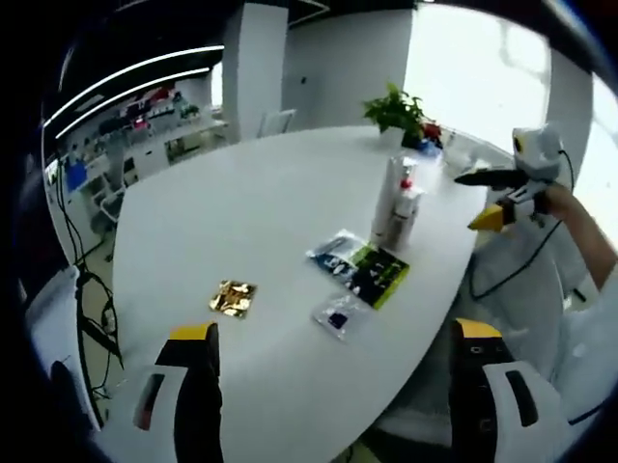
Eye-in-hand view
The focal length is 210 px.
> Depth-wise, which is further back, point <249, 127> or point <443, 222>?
point <249, 127>
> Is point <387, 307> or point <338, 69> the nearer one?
point <387, 307>
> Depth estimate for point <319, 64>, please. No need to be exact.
2.3 m
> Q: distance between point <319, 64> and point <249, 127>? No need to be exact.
1.5 m
